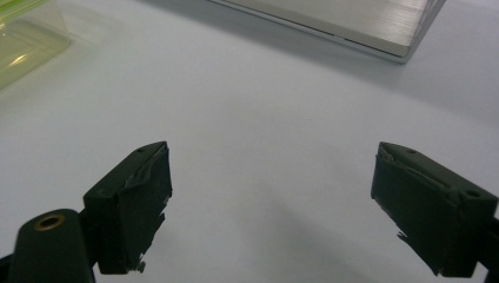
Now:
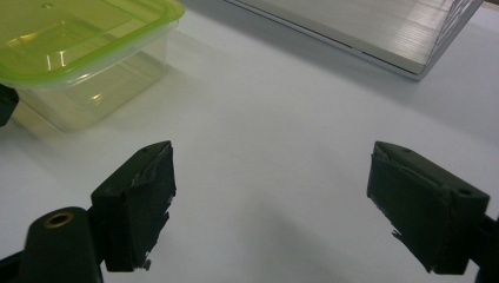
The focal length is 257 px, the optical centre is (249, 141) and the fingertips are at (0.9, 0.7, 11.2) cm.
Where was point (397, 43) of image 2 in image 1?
[380, 26]
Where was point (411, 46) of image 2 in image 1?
[394, 29]
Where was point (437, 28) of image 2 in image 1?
[420, 8]
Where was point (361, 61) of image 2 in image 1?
[345, 49]
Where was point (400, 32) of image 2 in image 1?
[382, 15]
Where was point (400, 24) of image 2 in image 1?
[382, 6]
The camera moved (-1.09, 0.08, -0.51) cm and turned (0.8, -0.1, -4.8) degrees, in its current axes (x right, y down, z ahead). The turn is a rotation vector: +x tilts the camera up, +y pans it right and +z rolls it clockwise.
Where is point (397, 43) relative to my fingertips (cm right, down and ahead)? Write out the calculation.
Match in image 1: (380, 26)
Lens distortion: small
With the camera's turn undone = (380, 26) rotated by (-0.8, 0.1, 4.8) degrees = (389, 41)
Disparity in x = 389 - 397 = -8 px, too small to triangulate
Estimated depth ≈ 23.1 cm
Right of the camera ≈ 13.5 cm
Down from the camera ≈ -8.9 cm
From the fingertips = (right, down, depth) - fingertips = (13.5, -8.9, 23.1) - (0.9, 0.7, 11.2) = (12.6, -9.6, 11.9) cm
Between the fingers? no
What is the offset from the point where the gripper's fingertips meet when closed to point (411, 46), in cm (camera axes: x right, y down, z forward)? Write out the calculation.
Match in image 1: (394, 29)
Lens distortion: small
With the camera's turn undone = (394, 29) rotated by (-0.8, 0.1, 4.8) degrees = (402, 46)
Disparity in x = 402 - 411 = -9 px, too small to triangulate
Estimated depth ≈ 22.9 cm
Right of the camera ≈ 14.6 cm
Down from the camera ≈ -8.5 cm
From the fingertips = (right, down, depth) - fingertips = (14.6, -8.5, 22.9) - (0.9, 0.7, 11.2) = (13.7, -9.2, 11.7) cm
Between the fingers? no
